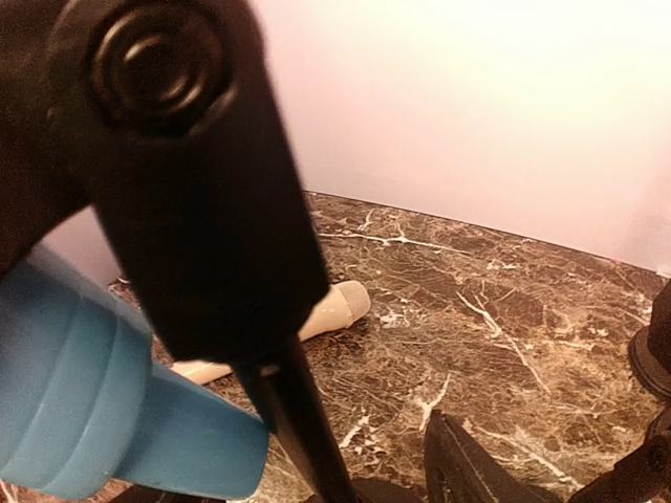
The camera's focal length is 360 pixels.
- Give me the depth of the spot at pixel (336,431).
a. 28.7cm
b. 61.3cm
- a
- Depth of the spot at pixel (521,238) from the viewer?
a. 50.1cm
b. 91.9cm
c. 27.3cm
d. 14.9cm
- a
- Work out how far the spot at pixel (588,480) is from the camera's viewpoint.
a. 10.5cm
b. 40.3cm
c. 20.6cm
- c
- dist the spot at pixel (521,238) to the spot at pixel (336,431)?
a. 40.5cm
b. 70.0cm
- a
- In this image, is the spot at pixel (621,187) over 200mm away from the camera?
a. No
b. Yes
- b
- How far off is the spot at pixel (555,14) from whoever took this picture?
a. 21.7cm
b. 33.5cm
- b
